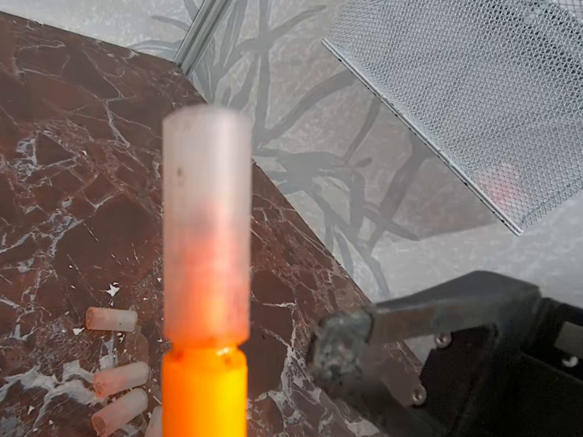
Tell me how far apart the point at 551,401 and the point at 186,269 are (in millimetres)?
135

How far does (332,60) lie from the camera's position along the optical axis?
0.70 metres

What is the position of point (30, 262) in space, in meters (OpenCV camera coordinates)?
(-0.194, 0.030, 0.253)

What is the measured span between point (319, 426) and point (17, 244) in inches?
11.87

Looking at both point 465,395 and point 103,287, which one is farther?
point 103,287

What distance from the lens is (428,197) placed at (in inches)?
26.02

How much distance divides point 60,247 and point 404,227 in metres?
0.53

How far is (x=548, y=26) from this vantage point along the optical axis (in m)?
0.54

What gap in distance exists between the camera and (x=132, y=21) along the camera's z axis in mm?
657

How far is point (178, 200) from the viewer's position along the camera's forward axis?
60 millimetres

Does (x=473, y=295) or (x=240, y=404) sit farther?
(x=473, y=295)

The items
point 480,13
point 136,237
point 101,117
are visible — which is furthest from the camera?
point 480,13

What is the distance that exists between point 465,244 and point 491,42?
0.25 m

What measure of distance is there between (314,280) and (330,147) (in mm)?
256

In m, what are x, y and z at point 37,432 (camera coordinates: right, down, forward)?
(-0.145, 0.115, 0.187)

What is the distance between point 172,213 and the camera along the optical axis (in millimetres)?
60

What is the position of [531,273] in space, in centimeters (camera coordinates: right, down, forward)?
(31.9, 7.7, 61.9)

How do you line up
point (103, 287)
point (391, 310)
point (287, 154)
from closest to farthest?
point (391, 310) → point (103, 287) → point (287, 154)

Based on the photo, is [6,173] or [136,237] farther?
[136,237]

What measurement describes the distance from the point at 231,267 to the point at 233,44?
784 millimetres

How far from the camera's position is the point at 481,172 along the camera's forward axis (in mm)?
565

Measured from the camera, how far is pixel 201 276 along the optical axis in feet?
0.19

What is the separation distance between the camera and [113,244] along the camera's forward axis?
324 millimetres
